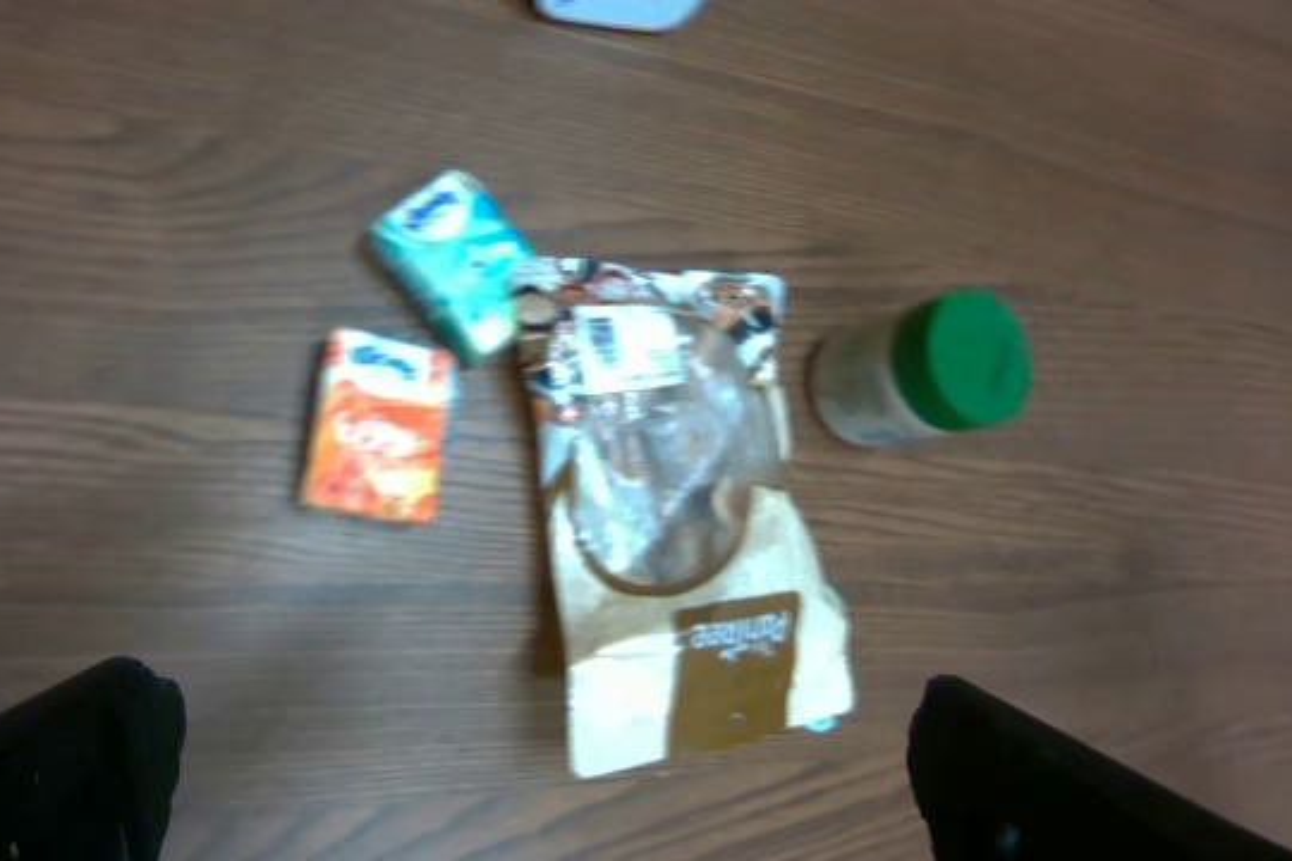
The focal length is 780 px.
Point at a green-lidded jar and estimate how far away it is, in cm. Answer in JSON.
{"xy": [924, 374], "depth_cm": 35.7}
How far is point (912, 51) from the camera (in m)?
0.502
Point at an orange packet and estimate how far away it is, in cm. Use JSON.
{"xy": [376, 424], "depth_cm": 31.2}
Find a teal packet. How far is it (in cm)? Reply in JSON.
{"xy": [453, 259], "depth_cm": 33.6}
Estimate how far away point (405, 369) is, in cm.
31.9
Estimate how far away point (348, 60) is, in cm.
36.2
